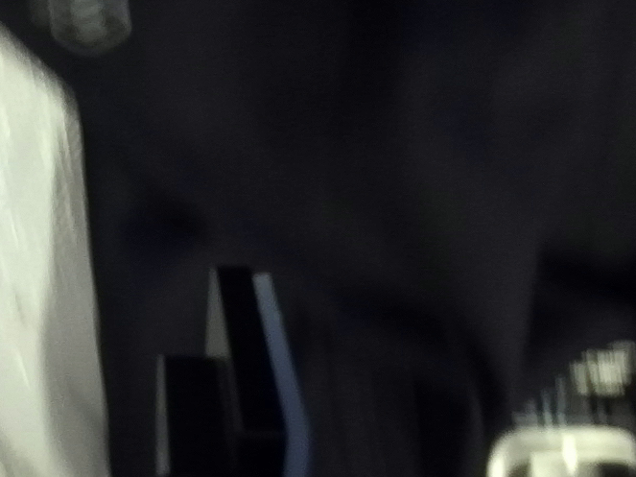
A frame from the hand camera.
point <119, 239> z-depth: 23 centimeters
farther from lens, point <13, 406> or point <192, 8>: Point <13, 406>
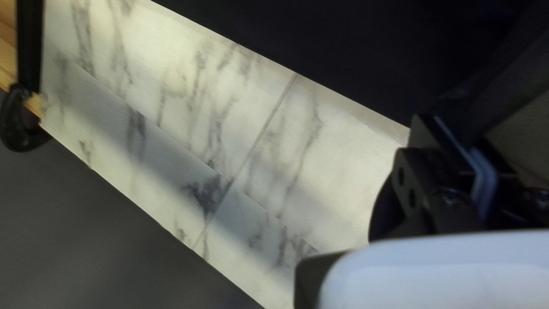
point <123, 176> z-depth: 55 centimeters
farther from lens, point <145, 191> or point <419, 166>: Point <145, 191>
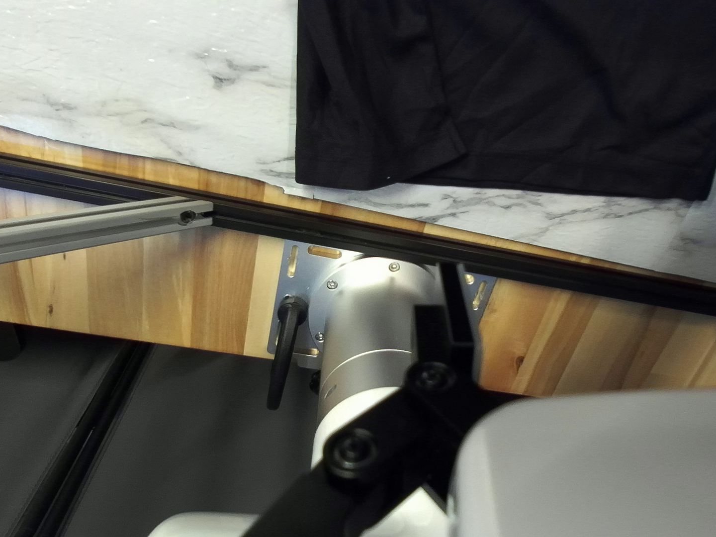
point <349, 352> z-depth: 36 centimeters
farther from lens, point <261, 496> or point <41, 78>: Point <261, 496>
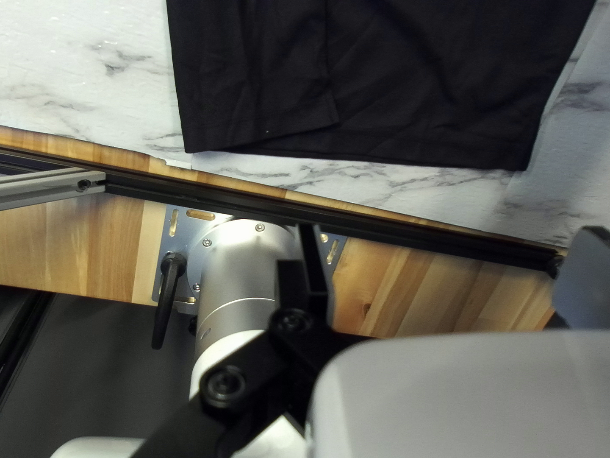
point <578, 277> z-depth: 15 centimeters
farther from lens, point <258, 81> or point <450, 324>: Point <450, 324>
